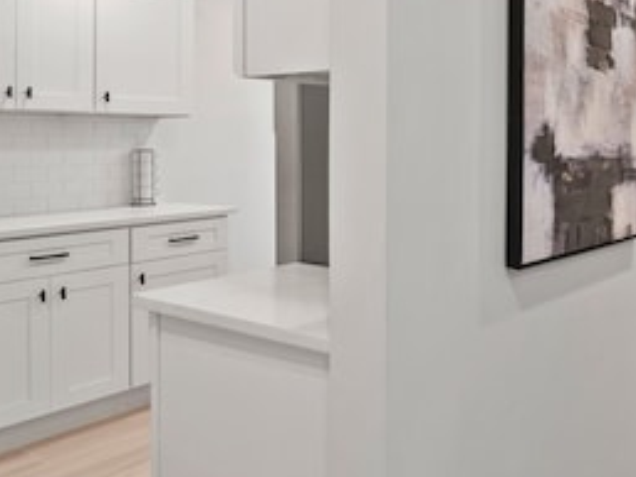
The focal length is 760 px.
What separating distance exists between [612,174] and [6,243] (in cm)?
253

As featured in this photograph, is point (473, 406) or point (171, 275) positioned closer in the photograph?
point (473, 406)

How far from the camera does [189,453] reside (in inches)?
73.2

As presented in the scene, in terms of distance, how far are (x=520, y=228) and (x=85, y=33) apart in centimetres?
297

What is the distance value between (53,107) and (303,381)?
9.14 ft

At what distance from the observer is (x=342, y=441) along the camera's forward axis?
1.48m

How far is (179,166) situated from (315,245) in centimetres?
291

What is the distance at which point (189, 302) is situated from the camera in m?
1.78

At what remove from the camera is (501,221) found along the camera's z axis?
1658 mm

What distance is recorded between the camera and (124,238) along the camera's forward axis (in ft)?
12.7

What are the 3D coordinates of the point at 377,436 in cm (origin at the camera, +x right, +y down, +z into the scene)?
(12, 35, 141)

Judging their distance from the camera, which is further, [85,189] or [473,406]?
[85,189]

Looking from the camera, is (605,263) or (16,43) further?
(16,43)

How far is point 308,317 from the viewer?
1.60m

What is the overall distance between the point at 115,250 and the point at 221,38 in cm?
189

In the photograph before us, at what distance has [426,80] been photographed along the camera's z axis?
1417 mm

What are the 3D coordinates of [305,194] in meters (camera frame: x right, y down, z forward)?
(-0.02, -0.13, 2.15)

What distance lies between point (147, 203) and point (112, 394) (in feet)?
3.66

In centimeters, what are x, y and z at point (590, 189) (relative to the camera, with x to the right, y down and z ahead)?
(71, -12, 188)

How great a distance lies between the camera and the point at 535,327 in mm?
1795

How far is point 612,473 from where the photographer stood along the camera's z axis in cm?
217

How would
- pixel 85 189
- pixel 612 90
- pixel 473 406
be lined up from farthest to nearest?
pixel 85 189, pixel 612 90, pixel 473 406

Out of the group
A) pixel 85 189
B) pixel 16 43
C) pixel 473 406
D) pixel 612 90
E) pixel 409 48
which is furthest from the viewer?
pixel 85 189
